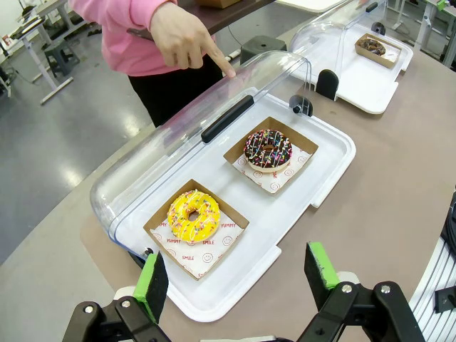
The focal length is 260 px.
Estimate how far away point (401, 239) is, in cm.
39.7
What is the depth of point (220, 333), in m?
0.360
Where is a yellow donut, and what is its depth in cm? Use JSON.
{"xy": [197, 231], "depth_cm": 42.2}
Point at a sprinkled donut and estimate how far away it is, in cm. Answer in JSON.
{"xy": [268, 147], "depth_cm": 48.7}
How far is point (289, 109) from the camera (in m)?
0.563
